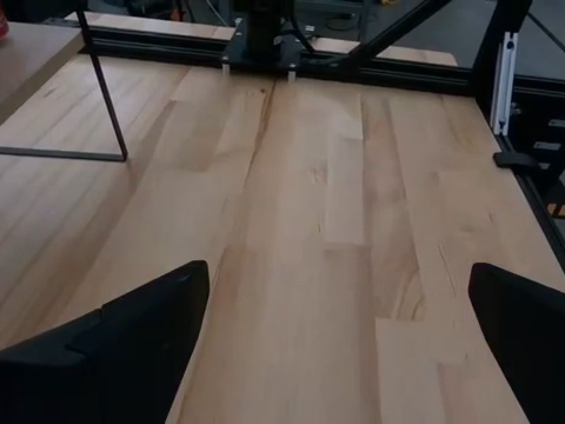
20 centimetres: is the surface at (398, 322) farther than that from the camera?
yes
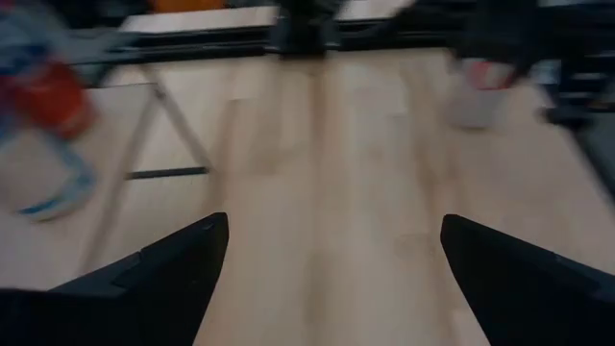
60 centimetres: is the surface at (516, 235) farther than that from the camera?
no
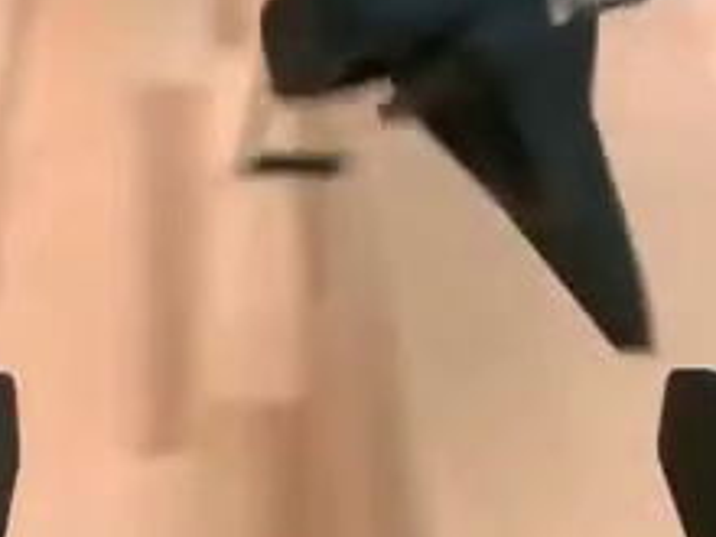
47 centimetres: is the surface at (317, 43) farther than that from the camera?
no
